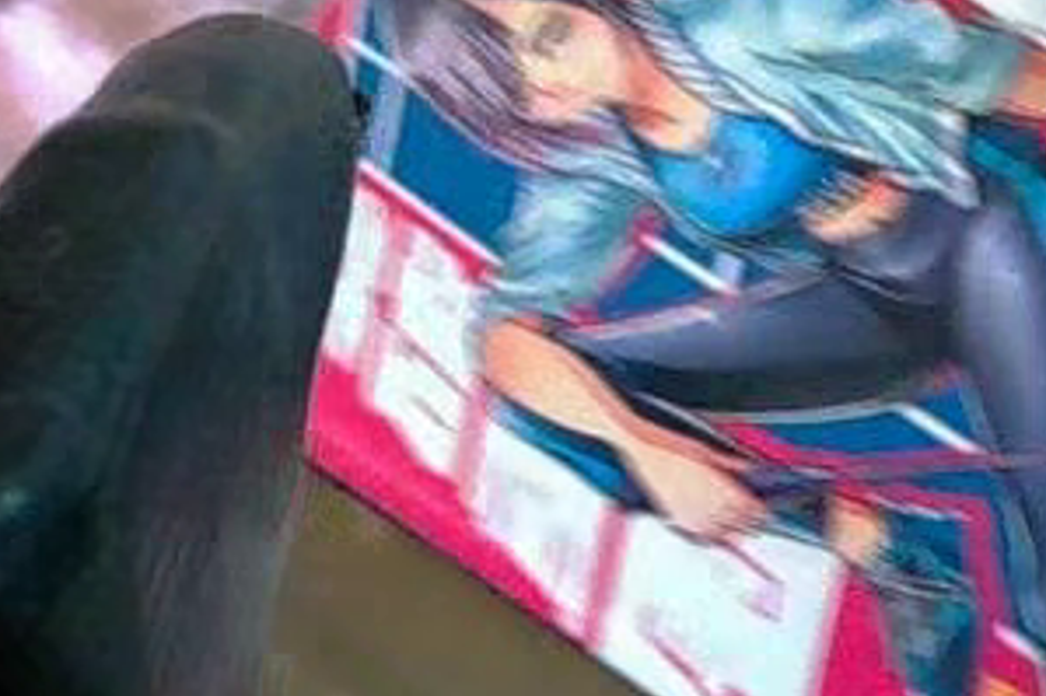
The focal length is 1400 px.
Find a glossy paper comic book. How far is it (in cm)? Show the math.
Position in the image: (729, 348)
Edges: (567, 634), (983, 16)
Size in pixels = sqrt((983 - 567)^2 + (634 - 16)^2) = 745 px
Real size: about 14.8 cm
Distance = focal length * real size / size in pixels = 1400 * 14.8 / 745 = 27.8 cm
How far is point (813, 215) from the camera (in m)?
0.276
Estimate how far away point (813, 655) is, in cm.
26.8
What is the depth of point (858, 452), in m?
0.271
